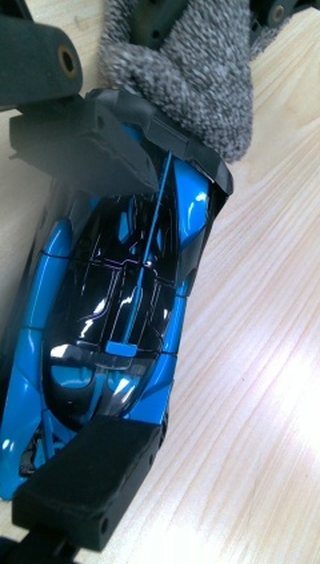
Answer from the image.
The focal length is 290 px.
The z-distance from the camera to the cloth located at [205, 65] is 10.6 cm.
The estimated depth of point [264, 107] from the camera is 19.1 cm.
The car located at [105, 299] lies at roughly 9.9 cm from the camera.
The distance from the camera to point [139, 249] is 10.6 cm.
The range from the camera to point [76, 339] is 9.6 cm.
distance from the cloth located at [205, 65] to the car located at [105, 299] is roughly 9.3 cm
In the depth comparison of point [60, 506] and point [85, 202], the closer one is point [60, 506].
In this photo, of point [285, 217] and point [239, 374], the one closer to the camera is point [239, 374].
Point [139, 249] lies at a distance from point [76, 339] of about 3.8 cm.
